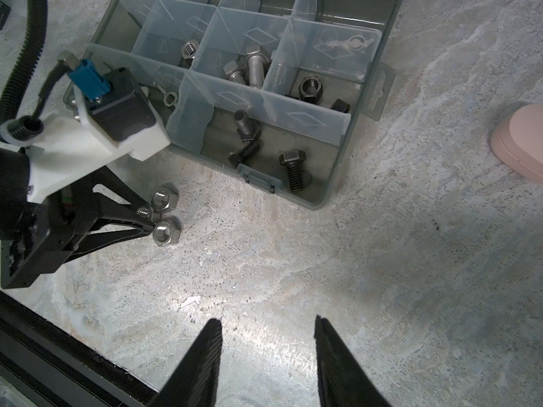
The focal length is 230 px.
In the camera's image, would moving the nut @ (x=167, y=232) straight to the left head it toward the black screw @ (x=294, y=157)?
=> no
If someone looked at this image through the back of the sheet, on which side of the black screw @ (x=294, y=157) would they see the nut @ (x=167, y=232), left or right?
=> right
